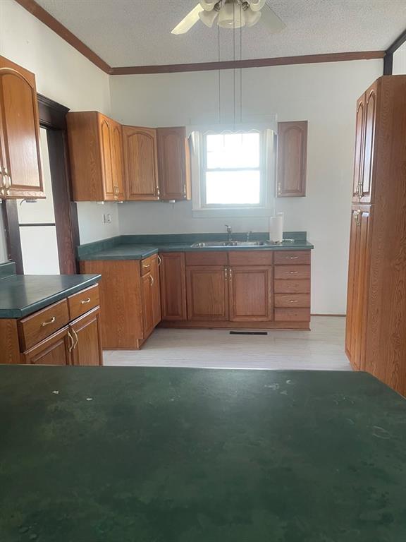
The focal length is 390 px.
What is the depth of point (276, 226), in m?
4.21
